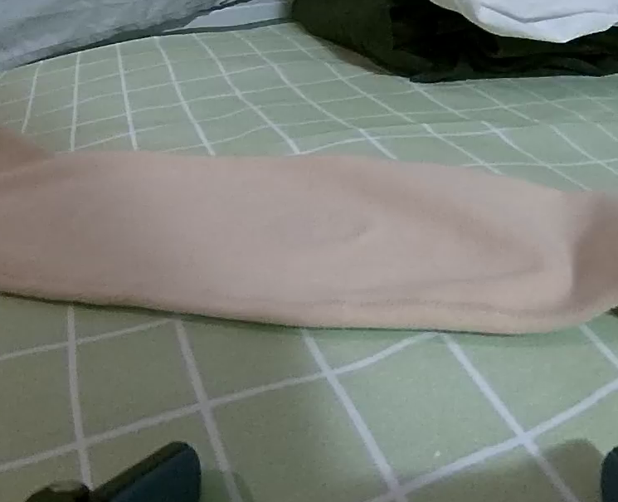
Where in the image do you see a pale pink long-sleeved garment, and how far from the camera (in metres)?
[270, 241], 0.241 metres

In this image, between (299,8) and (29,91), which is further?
(299,8)

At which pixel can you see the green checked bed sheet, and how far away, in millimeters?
[560, 391], 166 millimeters

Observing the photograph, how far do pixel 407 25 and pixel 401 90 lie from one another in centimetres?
4.6

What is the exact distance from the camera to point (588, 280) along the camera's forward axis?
7.67 inches

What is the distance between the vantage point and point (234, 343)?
19.6 cm

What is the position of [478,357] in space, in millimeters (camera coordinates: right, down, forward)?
(51, 32, 181)

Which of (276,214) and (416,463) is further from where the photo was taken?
(276,214)

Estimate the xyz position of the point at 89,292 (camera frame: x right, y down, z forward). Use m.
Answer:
(-0.082, 0.014, 0.220)

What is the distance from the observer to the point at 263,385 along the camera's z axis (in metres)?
0.180

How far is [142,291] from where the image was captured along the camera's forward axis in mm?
219

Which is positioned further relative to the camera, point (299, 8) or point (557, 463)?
point (299, 8)

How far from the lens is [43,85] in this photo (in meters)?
0.467

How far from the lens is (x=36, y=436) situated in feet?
0.553

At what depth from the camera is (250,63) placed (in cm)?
46.7

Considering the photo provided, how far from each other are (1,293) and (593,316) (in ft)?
0.736

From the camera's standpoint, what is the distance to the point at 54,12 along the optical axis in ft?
1.721

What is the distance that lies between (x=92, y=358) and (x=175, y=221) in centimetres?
8.1

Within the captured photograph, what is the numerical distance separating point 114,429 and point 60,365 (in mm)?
38
